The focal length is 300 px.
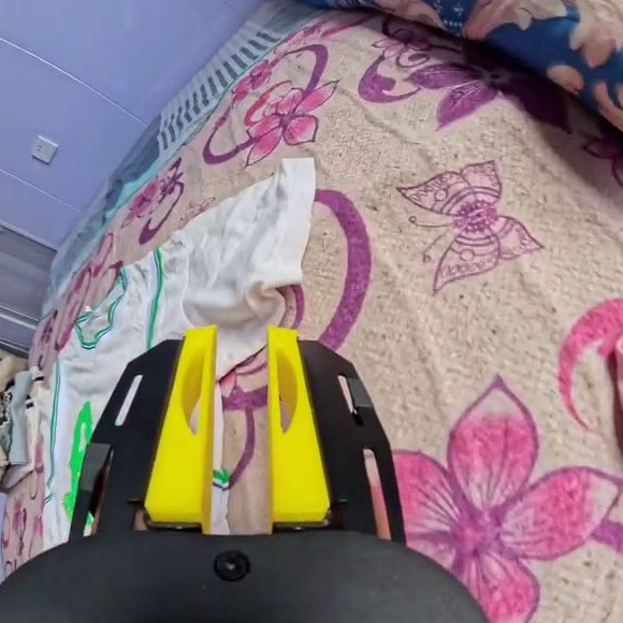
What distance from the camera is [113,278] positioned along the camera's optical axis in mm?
450

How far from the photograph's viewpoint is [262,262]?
22.5 centimetres

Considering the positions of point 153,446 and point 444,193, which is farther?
point 444,193

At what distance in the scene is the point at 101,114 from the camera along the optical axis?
0.795 m

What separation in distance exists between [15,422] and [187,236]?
634 mm

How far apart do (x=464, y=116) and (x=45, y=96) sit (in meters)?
1.289

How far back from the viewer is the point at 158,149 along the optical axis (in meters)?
0.674

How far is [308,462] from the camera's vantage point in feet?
0.223

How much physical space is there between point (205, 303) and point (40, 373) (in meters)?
0.738

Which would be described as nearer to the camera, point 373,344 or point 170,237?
point 373,344

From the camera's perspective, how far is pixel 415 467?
0.431 ft

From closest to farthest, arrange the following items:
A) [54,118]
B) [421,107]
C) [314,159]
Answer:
[421,107] < [314,159] < [54,118]

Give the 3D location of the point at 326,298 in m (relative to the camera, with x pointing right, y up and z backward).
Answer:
(0.010, 0.009, -0.202)

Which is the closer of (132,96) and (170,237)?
(170,237)

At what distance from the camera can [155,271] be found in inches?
13.83

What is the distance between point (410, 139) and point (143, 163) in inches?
30.47

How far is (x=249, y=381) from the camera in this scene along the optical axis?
0.685 ft

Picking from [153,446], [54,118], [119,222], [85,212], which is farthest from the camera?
[85,212]

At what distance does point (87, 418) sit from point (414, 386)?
0.410 meters

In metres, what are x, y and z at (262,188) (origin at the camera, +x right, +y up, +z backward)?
(-0.044, 0.122, -0.284)

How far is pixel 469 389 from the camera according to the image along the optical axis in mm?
135

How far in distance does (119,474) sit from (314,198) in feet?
0.766

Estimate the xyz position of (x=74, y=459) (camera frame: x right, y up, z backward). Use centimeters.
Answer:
(-32.8, -21.2, -30.5)
